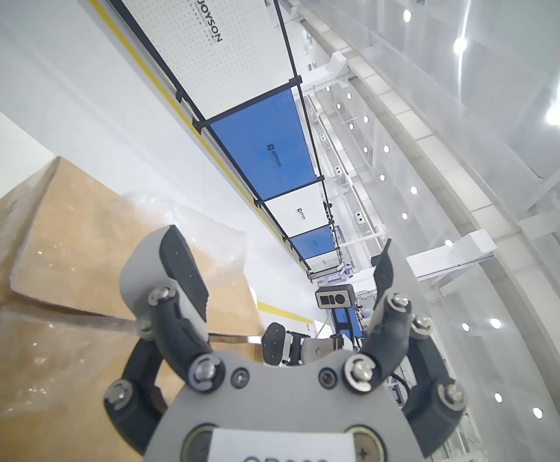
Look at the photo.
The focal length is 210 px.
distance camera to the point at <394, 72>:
566.9 centimetres
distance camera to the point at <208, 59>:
168.0 centimetres
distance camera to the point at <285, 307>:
317.4 centimetres
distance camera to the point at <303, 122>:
234.4 centimetres
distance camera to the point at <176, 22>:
143.3 centimetres
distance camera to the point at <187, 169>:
174.6 centimetres
